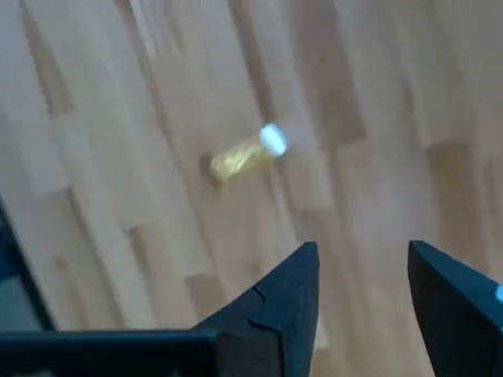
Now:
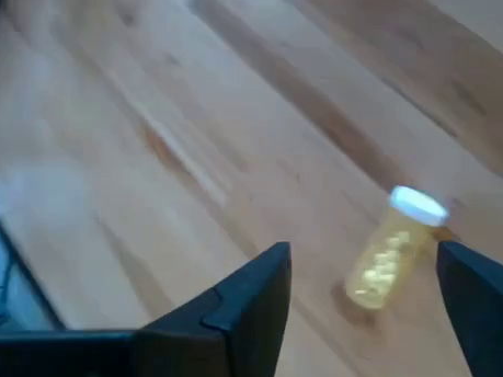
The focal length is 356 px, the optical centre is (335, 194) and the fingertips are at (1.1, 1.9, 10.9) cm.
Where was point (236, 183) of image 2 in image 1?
[169, 55]
